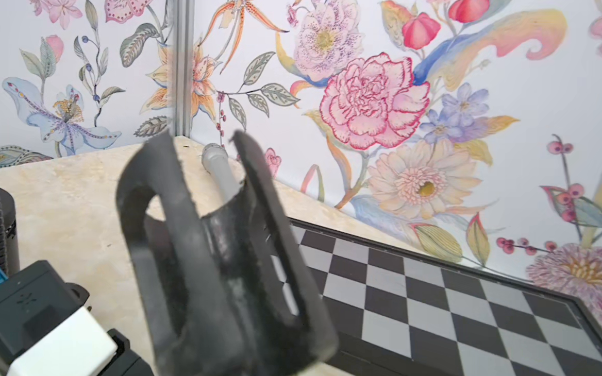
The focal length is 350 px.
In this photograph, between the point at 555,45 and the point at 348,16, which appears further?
the point at 348,16

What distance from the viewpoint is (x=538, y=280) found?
1.589 ft

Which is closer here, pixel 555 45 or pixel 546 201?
pixel 555 45

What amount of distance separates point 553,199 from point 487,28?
190 millimetres

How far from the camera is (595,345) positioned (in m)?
0.36

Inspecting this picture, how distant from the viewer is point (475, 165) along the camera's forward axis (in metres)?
0.49

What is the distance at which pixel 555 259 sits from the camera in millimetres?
471

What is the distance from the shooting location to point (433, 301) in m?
0.36

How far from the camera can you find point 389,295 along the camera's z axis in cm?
35.0

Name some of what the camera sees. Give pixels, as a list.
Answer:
- mic clip (212, 260)

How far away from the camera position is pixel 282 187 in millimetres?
610

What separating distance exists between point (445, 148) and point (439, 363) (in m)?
0.28

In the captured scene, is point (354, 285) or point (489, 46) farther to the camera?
point (489, 46)

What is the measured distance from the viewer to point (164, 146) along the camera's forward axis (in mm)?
66

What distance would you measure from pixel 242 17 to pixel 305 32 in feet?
0.47

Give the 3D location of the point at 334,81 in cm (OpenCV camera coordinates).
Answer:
(4.2, -15.2, 57.0)

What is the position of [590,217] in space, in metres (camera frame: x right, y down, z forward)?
(0.289, 0.032, 0.449)

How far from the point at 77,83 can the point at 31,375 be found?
64.2cm
